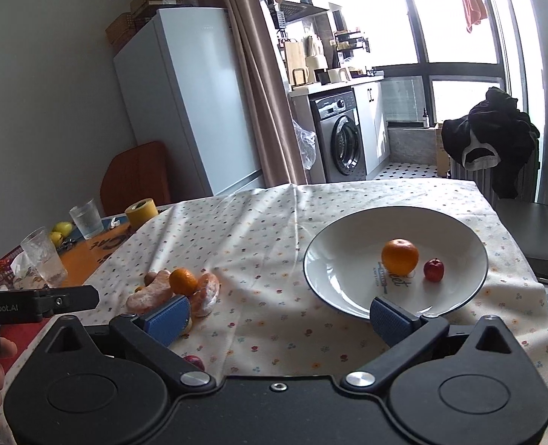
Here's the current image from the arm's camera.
Identify the one closer to the camera: the spot at pixel (273, 214) or the spot at pixel (220, 52).
spot at pixel (273, 214)

If you measured from the camera, would the spot at pixel (425, 105) or the spot at pixel (59, 83) be closer?
spot at pixel (59, 83)

Taking depth into account, what's the distance between the spot at pixel (324, 40) and the spot at pixel (220, 52)? (in meters) Number only.
1.889

